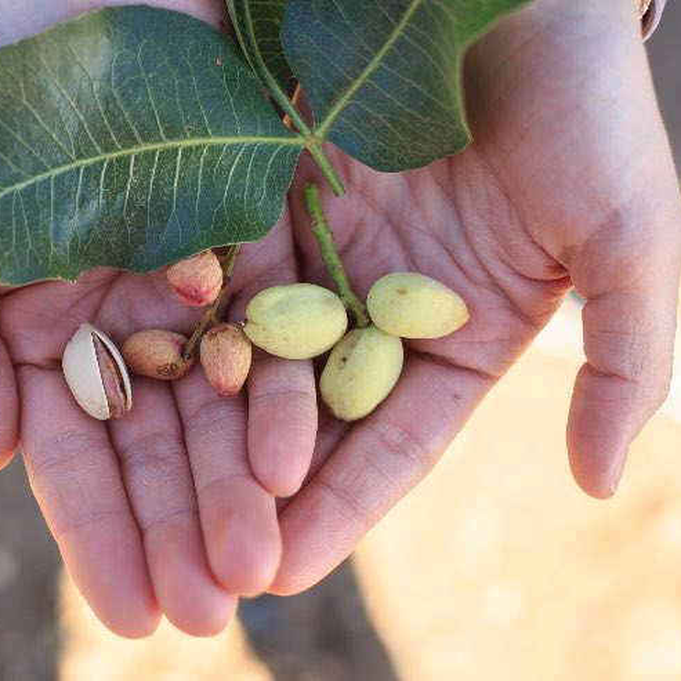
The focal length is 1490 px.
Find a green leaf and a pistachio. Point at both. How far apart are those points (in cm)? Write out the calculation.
Green leaf: at (91, 156), depth: about 30.1 cm
Pistachio: at (296, 321), depth: about 31.3 cm
Gap in the image plane: about 5.3 cm
Depth gap = 31.3 - 30.1 = 1.2 cm
Distance = sqrt(gap in the image plane^2 + depth gap^2) = sqrt(5.3^2 + 1.2^2) = 5.4 cm
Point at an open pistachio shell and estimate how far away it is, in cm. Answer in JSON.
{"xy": [97, 375], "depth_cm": 30.9}
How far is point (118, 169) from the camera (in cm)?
30.4
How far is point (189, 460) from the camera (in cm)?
30.8
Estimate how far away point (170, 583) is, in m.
0.287
